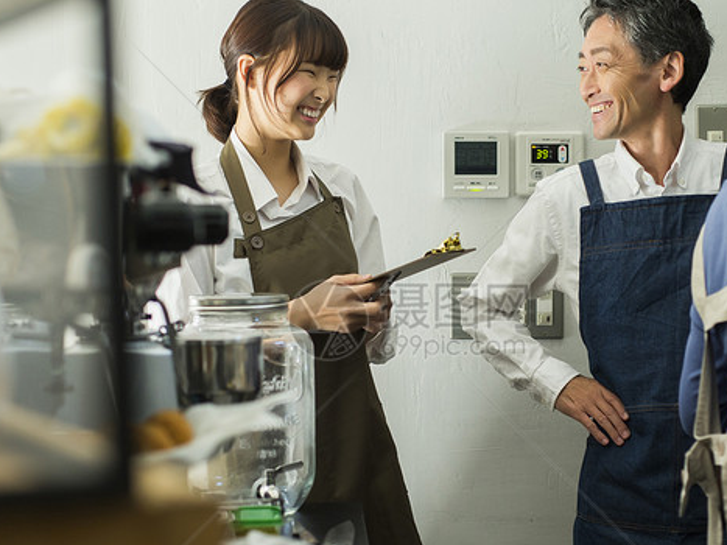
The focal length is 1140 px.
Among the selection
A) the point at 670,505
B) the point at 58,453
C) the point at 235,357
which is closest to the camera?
the point at 58,453

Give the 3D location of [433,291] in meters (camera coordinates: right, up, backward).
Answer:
(0.15, -0.04, -2.47)

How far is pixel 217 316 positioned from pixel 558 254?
911mm

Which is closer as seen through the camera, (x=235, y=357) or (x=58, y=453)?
(x=58, y=453)

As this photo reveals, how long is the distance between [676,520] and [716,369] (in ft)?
1.60

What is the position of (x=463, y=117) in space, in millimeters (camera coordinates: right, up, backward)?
(210, 326, -2414)

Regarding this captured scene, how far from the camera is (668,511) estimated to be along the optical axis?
6.21ft

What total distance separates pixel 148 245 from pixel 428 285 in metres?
1.61

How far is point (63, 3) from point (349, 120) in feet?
6.20

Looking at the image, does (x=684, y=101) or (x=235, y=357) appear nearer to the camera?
(x=235, y=357)

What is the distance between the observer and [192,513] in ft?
1.78

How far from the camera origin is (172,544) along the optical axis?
542 mm

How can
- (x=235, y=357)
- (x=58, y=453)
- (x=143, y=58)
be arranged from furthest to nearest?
1. (x=143, y=58)
2. (x=235, y=357)
3. (x=58, y=453)

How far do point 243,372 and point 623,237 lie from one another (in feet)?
3.39

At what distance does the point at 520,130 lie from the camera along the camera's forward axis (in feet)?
7.92

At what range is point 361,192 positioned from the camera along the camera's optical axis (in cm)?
223

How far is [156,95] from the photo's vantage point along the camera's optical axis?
95.8 inches

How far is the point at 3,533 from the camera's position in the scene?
511 millimetres

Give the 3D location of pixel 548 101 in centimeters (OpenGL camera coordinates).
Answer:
(39, 36, -240)

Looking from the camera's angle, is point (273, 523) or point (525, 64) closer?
point (273, 523)

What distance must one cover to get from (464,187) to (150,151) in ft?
5.14

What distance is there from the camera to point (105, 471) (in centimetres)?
54

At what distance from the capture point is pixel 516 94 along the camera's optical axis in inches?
94.8
